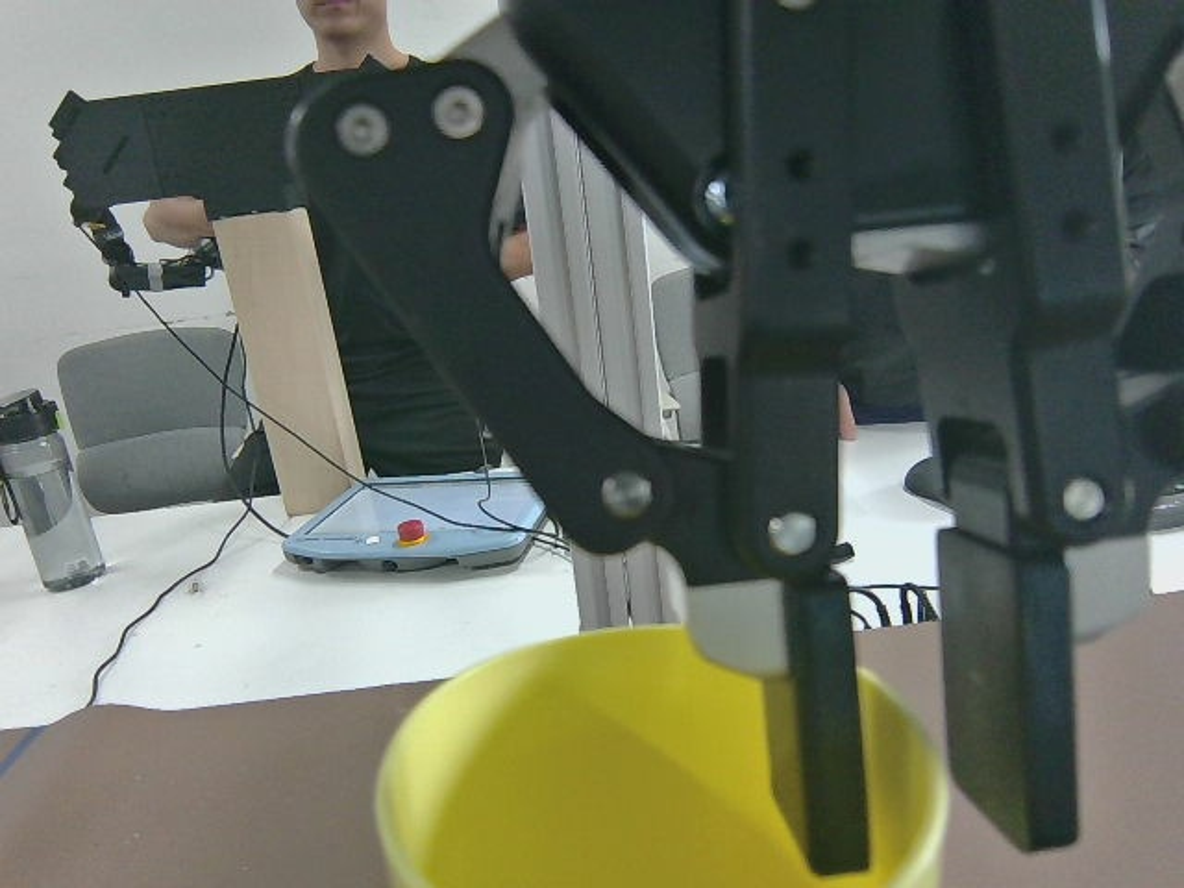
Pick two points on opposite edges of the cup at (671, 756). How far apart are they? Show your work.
Actual size ≈ 8.5 cm
Opposite edges: (385, 756), (938, 756)
Size in pixels = 938 − 385 = 553 px
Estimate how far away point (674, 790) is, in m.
0.162
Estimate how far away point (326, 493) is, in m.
1.174
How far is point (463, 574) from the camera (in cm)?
94.0
